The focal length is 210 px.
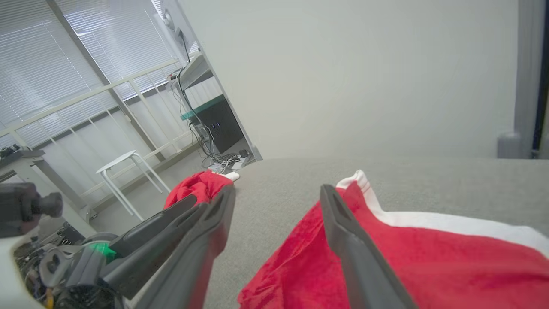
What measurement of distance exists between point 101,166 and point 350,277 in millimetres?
3106

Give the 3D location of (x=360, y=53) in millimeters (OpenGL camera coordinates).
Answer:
(225, 307, -538)

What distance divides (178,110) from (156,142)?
492mm

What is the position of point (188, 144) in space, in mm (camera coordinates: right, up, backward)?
(-1186, 379, -2914)

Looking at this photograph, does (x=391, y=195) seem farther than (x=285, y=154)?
No

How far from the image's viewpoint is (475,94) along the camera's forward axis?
0.434m

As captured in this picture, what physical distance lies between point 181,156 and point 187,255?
3.059 meters

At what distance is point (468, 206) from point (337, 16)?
539 mm

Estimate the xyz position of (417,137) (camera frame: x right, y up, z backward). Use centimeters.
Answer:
(39.2, 9.5, -56.8)

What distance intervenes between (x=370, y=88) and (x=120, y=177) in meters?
2.779

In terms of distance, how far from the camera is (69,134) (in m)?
2.254

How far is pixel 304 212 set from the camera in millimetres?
285

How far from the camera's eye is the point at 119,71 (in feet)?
7.887

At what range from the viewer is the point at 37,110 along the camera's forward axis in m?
2.072

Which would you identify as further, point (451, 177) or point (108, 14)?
point (108, 14)

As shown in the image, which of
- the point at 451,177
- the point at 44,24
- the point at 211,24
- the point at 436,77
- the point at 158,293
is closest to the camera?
the point at 158,293

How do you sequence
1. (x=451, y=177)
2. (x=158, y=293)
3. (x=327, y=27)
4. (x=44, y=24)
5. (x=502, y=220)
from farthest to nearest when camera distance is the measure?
(x=44, y=24) → (x=327, y=27) → (x=451, y=177) → (x=502, y=220) → (x=158, y=293)

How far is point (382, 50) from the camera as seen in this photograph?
50.3 cm

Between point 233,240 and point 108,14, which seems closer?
point 233,240

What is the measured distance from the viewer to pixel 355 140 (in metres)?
0.711

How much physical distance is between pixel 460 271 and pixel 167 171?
9.840ft

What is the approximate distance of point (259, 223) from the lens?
0.306 metres

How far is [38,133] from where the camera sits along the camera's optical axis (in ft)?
6.901
